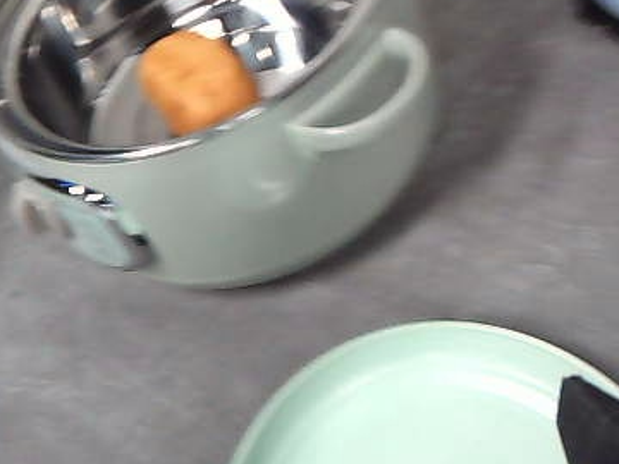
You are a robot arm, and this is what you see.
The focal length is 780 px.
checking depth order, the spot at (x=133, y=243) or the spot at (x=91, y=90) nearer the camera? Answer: spot at (x=133, y=243)
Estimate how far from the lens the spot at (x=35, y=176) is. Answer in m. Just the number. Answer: 0.381
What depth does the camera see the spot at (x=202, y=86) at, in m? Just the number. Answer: 0.419
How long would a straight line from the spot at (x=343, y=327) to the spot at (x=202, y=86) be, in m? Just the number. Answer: 0.151
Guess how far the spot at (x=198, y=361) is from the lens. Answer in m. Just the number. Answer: 0.435
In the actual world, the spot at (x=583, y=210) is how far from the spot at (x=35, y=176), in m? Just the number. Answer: 0.286
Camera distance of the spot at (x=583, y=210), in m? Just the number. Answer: 0.422
